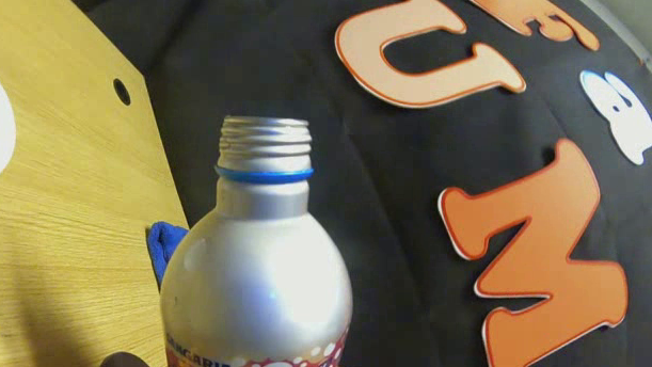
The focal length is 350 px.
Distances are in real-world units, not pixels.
[request] Tell me how far it is between the spot at (242, 162) and the spot at (323, 124).
[reply] Around 43.8 cm
[request] Find the distance between the spot at (199, 11) and the spot at (386, 128).
[reply] Around 44.0 cm
[request] In this image, is the spot at (313, 45) over 100 cm away from the camera?
[reply] No
[request] Distance to the spot at (356, 116) exceeds distance to the spot at (242, 162) by how much?
[reply] Around 42.4 cm
[request] I'd like the distance from the camera to the spot at (323, 124).
[reply] Around 51.4 cm
